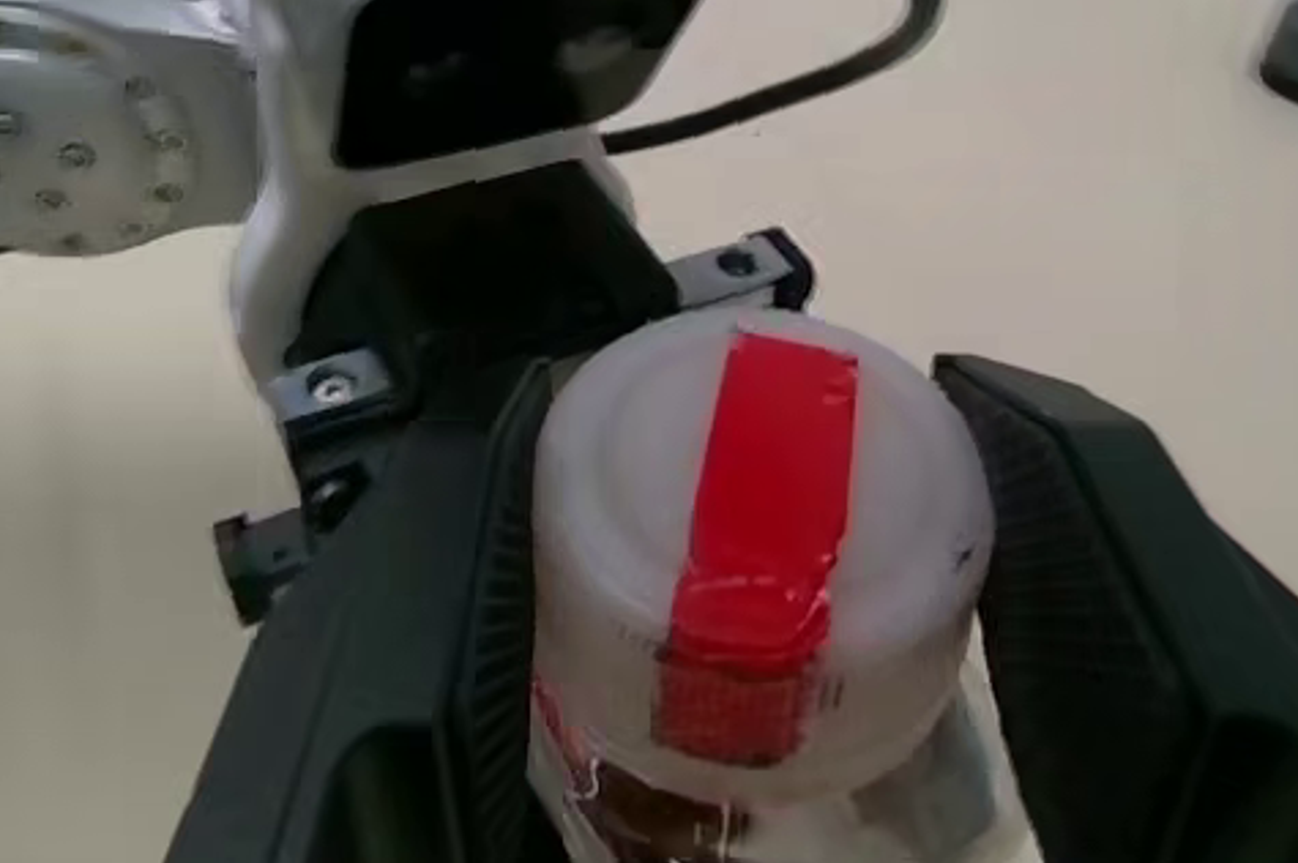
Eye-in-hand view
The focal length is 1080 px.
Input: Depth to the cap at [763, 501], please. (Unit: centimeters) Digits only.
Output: 8.1
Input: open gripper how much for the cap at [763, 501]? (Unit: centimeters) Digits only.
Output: 3.5
